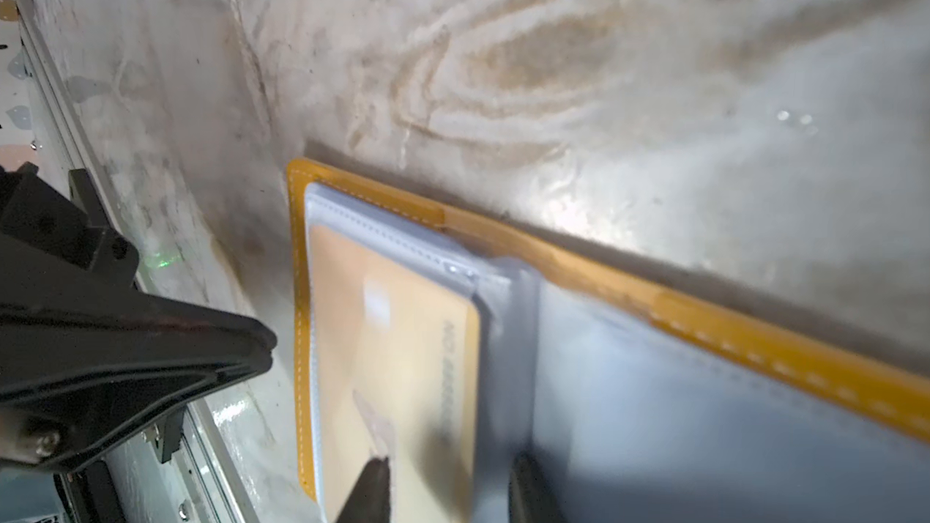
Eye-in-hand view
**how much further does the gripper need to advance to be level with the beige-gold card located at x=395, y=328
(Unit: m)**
I'd say 0.02 m.

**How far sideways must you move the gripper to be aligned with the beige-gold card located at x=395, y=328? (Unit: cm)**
Roughly 1 cm left for the beige-gold card located at x=395, y=328.

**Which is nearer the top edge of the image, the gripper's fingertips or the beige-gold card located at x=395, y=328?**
The beige-gold card located at x=395, y=328 is nearer the top of the image than the gripper's fingertips.

